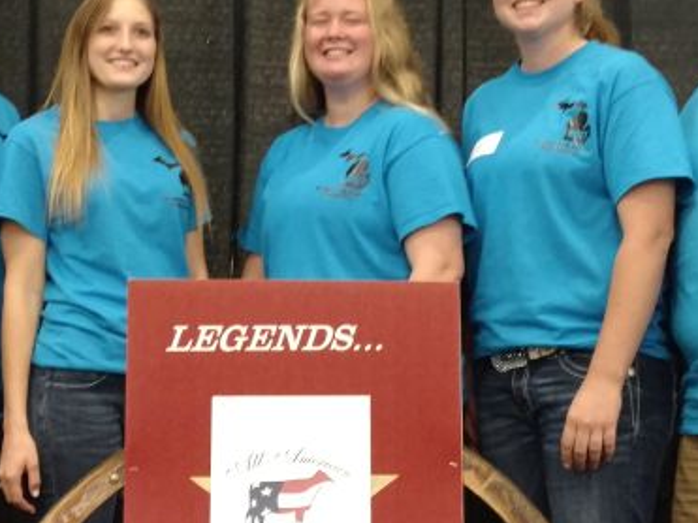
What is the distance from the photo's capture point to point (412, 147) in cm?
174

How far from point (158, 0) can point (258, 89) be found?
26cm

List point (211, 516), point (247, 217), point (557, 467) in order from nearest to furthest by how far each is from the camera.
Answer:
1. point (211, 516)
2. point (557, 467)
3. point (247, 217)

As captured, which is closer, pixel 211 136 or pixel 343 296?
pixel 343 296

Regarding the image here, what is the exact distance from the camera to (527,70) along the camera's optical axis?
1864 millimetres

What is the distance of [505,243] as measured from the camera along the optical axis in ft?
5.70

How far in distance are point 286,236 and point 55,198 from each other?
365 millimetres

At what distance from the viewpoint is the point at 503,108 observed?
72.2 inches

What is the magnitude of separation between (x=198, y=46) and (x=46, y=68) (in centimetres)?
30

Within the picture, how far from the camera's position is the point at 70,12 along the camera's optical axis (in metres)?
2.15

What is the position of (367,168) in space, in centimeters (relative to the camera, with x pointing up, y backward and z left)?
(15, -177, -3)

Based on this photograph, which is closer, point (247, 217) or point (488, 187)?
point (488, 187)

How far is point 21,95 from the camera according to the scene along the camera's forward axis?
2159 mm

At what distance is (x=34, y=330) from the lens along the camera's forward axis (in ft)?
5.61

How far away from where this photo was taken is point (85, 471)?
163 centimetres

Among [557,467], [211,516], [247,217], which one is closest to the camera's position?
[211,516]

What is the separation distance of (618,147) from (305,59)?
557mm

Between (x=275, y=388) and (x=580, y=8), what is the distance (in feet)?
3.51

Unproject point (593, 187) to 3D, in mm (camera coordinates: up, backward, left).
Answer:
(112, -1718, -365)

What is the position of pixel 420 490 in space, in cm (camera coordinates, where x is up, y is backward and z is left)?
(-22, -111, -7)

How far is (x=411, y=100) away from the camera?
73.3 inches

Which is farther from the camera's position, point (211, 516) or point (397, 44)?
point (397, 44)

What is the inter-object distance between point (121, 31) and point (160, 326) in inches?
35.6
